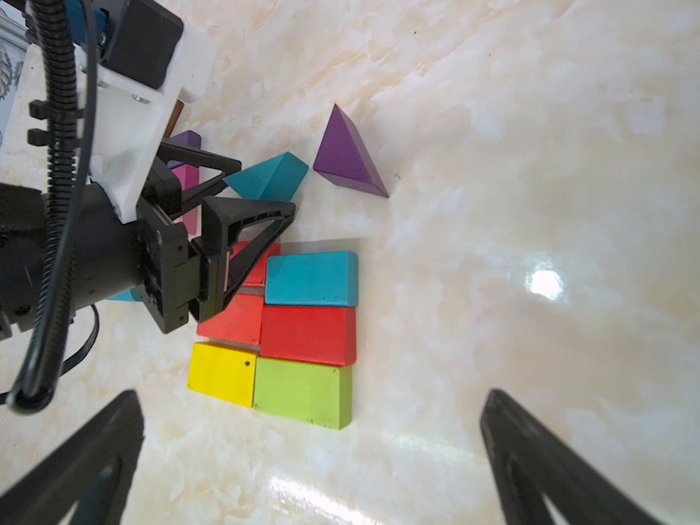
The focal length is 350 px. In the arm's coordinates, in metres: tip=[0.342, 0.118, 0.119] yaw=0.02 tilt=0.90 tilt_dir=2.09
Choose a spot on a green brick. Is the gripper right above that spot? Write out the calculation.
Green brick: at (306, 392)
Going straight down, the gripper lands at: (419, 374)
Offset right in the picture ≈ -0.061 m
Offset up in the picture ≈ -0.011 m
Picture right, in the arm's axes = (cos(yaw), sin(yaw)) = (cos(0.02), sin(0.02)) = (1.000, 0.020)
Picture up, in the arm's axes = (-sin(yaw), cos(yaw)) = (-0.020, 1.000)
Move = offset right × picture right + offset up × picture up = -0.061 × (1.000, 0.020) + (-0.011) × (-0.020, 1.000) = (-0.061, -0.012) m
New position = tip + move = (0.342, 0.118) + (-0.061, -0.012) = (0.281, 0.106) m
Length of the move = √((-0.061)² + (-0.012)²) = 0.062 m
Lined up (within 0.02 m)? 0.062 ≥ 0.02, so no
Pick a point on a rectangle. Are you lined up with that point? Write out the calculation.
Rectangle: at (303, 334)
Going straight down, the gripper lands at: (419, 374)
Offset right in the picture ≈ -0.065 m
Offset up in the picture ≈ 0.019 m
Picture right, in the arm's axes = (cos(yaw), sin(yaw)) = (cos(0.02), sin(0.02)) = (1.000, 0.020)
Picture up, in the arm's axes = (-sin(yaw), cos(yaw)) = (-0.020, 1.000)
Move = offset right × picture right + offset up × picture up = -0.065 × (1.000, 0.020) + 0.019 × (-0.020, 1.000) = (-0.065, 0.018) m
New position = tip + move = (0.342, 0.118) + (-0.065, 0.018) = (0.277, 0.136) m
Length of the move = √((-0.065)² + 0.018²) = 0.067 m
Lined up (within 0.02 m)? 0.067 ≥ 0.02, so no
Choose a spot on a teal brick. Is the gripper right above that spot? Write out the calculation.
Teal brick: at (310, 279)
Going straight down, the gripper lands at: (419, 374)
Offset right in the picture ≈ -0.059 m
Offset up in the picture ≈ 0.049 m
Picture right, in the arm's axes = (cos(yaw), sin(yaw)) = (cos(0.02), sin(0.02)) = (1.000, 0.020)
Picture up, in the arm's axes = (-sin(yaw), cos(yaw)) = (-0.020, 1.000)
Move = offset right × picture right + offset up × picture up = -0.059 × (1.000, 0.020) + 0.049 × (-0.020, 1.000) = (-0.060, 0.048) m
New position = tip + move = (0.342, 0.118) + (-0.060, 0.048) = (0.282, 0.166) m
Length of the move = √((-0.060)² + 0.048²) = 0.077 m
Lined up (within 0.02 m)? 0.077 ≥ 0.02, so no
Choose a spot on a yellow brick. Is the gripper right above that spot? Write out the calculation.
Yellow brick: at (223, 368)
Going straight down, the gripper lands at: (419, 374)
Offset right in the picture ≈ -0.128 m
Offset up in the picture ≈ -0.002 m
Picture right, in the arm's axes = (cos(yaw), sin(yaw)) = (cos(0.02), sin(0.02)) = (1.000, 0.020)
Picture up, in the arm's axes = (-sin(yaw), cos(yaw)) = (-0.020, 1.000)
Move = offset right × picture right + offset up × picture up = -0.128 × (1.000, 0.020) + (-0.002) × (-0.020, 1.000) = (-0.128, -0.005) m
New position = tip + move = (0.342, 0.118) + (-0.128, -0.005) = (0.214, 0.113) m
Length of the move = √((-0.128)² + (-0.005)²) = 0.128 m
Lined up (within 0.02 m)? 0.128 ≥ 0.02, so no
